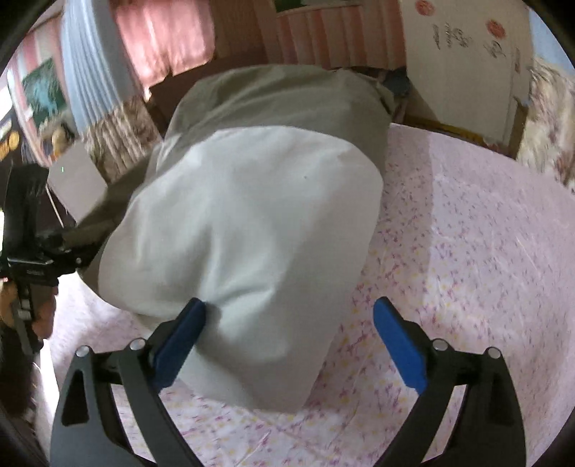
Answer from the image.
Depth estimate for the sheet @ [467, 252], please. Reply in plain English.
The distance from the camera to the sheet @ [467, 252] comes out to 15.2 cm.
Verify: the grey cloth @ [287, 96] has smaller depth from the camera than point [335, 59]. True or false?
True
I want to know how far point [391, 199] is from the camera. Reply in plain English.
Point [391, 199] lies at roughly 21.5 cm from the camera.
From where this photo was taken, how far away is point [147, 95]? Reply in plain English.
Measured from the camera, point [147, 95] is 170.2 cm away.
Depth ordering question: point [468, 239] in front of point [204, 92] relative to the camera? True or false?
True
In this picture, how far from the camera is point [438, 160]? Reply in plain English.
From the lens, point [438, 160] is about 24.9 cm away.
